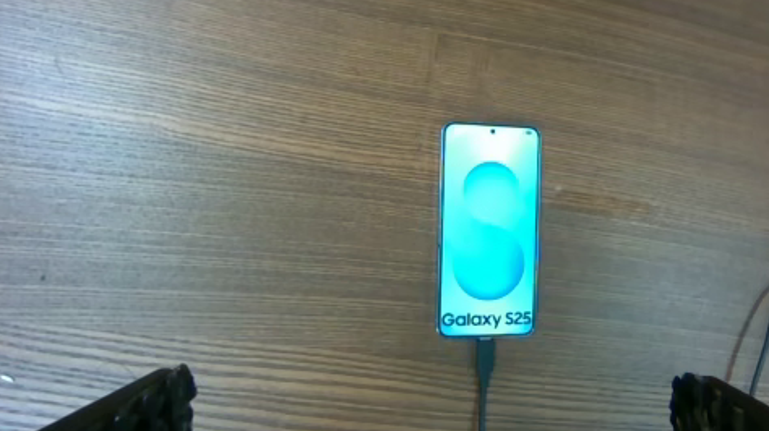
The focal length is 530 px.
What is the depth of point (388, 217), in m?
0.349
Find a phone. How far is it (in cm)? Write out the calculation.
Location: (490, 153)
Edges: (485, 335), (492, 125)
Size in pixels = √((492 − 485)² + (335 − 125)²) = 210 px
Physical size ≈ 14.3 cm
Depth = focal length × physical size / size in pixels = 530 × 14.3 / 210 = 36.1 cm
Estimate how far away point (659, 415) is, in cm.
40.3
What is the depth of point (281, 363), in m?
0.336
